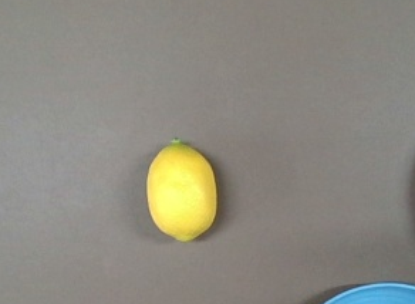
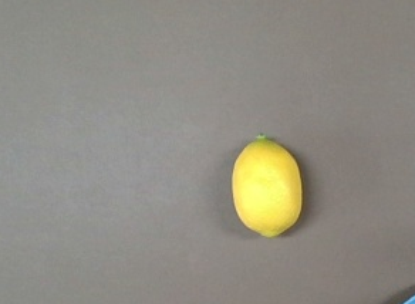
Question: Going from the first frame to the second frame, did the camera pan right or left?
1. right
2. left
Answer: 2.

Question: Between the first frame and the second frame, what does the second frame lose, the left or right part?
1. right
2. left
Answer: 1.

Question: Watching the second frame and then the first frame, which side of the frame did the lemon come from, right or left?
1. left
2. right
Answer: 2.

